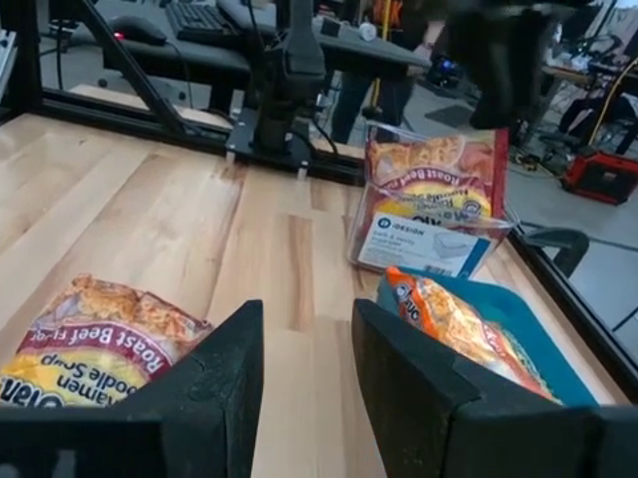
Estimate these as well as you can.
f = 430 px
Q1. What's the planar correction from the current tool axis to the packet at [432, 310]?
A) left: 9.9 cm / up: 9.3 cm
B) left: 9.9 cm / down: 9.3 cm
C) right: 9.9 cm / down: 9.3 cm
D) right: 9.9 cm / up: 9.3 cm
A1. C) right: 9.9 cm / down: 9.3 cm

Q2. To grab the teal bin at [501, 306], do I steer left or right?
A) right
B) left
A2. A) right

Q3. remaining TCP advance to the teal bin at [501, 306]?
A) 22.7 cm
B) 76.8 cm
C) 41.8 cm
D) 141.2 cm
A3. A) 22.7 cm

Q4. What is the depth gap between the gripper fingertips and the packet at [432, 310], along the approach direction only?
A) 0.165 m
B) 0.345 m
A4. A) 0.165 m

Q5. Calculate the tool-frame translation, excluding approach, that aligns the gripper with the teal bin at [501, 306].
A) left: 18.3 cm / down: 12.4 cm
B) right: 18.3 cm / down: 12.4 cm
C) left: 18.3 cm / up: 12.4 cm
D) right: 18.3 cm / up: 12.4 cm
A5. B) right: 18.3 cm / down: 12.4 cm

